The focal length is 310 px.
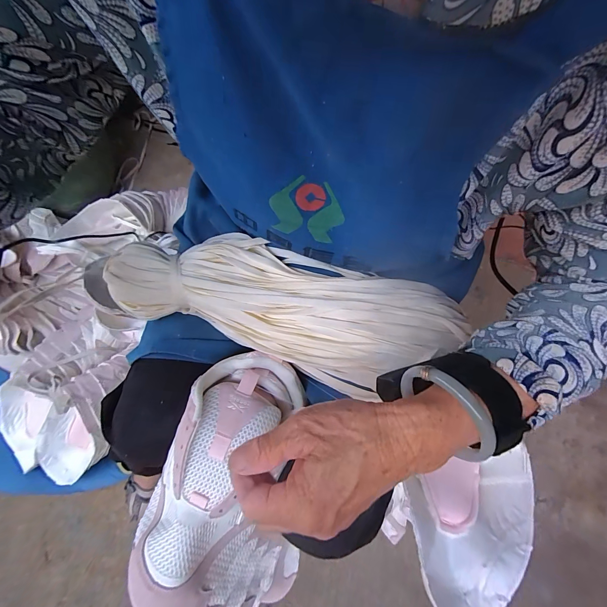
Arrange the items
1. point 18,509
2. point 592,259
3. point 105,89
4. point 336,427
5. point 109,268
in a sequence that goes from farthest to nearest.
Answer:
point 18,509
point 109,268
point 105,89
point 592,259
point 336,427

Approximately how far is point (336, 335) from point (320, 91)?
0.206 meters

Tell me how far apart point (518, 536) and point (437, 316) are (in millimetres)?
245

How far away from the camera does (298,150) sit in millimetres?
219

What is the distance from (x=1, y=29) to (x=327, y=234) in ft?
0.840

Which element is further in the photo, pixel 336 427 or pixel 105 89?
pixel 105 89

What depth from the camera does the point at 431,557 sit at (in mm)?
310

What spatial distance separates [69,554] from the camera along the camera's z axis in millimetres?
688

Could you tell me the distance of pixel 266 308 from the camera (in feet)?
1.023

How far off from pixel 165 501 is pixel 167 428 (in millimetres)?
65

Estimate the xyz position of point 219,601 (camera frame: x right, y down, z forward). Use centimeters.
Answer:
(-7.8, 27.8, 28.8)

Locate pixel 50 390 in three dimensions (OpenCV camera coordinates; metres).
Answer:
(-0.479, 0.165, 0.583)

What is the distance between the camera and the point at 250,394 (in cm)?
30.6

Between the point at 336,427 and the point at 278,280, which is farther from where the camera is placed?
the point at 278,280

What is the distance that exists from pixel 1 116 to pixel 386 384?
1.171ft

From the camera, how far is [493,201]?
0.703 ft

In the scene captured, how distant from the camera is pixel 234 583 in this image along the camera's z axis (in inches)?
11.89

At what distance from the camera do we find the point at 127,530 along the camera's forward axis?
0.681 m

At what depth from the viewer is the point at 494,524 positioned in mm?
345

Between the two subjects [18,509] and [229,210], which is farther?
[18,509]

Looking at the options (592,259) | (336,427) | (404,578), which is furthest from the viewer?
(404,578)

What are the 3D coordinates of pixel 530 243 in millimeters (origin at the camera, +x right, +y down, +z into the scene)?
(207, -55, 281)

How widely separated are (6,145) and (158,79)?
124mm
